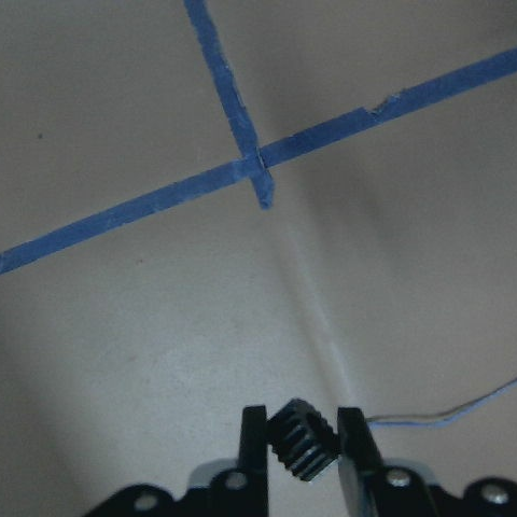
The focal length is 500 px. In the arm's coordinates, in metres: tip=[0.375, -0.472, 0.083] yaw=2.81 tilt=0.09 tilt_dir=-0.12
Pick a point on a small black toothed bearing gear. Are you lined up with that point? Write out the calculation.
Small black toothed bearing gear: at (304, 442)
Where the gripper would land: (301, 438)
Gap right in the picture ≈ 0.000 m
Gap up in the picture ≈ 0.005 m
Picture right, in the arm's axes = (cos(yaw), sin(yaw)) = (cos(2.81), sin(2.81)) = (-0.946, 0.326)
Picture up, in the arm's axes = (-sin(yaw), cos(yaw)) = (-0.326, -0.946)
Move = gap right * picture right + gap up * picture up = 0.000 * (-0.946, 0.326) + 0.005 * (-0.326, -0.946) = (-0.002, -0.005) m
Target = tip + move = (0.375, -0.472) + (-0.002, -0.005) = (0.373, -0.477) m
Length of the move = sqrt((-0.002)^2 + (-0.005)^2) = 0.005 m
Lined up (within 0.02 m)? 0.005 < 0.02, so yes
